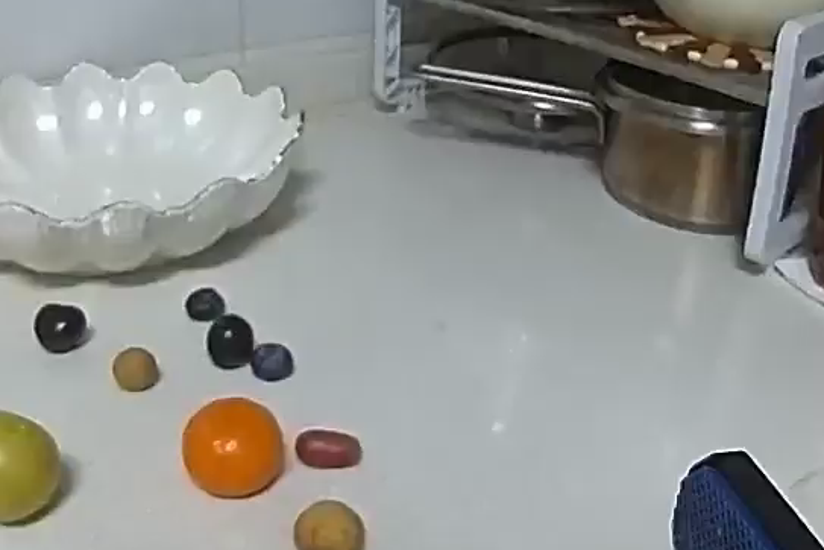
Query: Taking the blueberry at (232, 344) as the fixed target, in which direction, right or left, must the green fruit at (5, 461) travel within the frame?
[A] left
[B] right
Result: B
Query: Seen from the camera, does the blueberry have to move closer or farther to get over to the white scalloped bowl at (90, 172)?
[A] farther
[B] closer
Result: A
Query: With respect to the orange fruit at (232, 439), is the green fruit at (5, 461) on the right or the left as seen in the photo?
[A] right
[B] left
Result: B
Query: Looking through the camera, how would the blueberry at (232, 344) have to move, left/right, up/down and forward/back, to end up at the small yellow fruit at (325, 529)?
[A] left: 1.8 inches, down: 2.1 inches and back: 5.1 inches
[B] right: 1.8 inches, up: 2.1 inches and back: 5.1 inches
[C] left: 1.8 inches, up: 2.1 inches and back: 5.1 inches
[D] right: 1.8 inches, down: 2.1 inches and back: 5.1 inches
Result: D
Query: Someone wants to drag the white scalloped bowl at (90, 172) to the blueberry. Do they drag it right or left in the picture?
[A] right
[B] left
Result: A
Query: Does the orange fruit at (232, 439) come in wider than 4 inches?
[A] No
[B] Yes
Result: A
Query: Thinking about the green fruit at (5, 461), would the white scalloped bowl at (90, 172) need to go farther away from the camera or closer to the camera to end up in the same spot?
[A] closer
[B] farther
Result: A
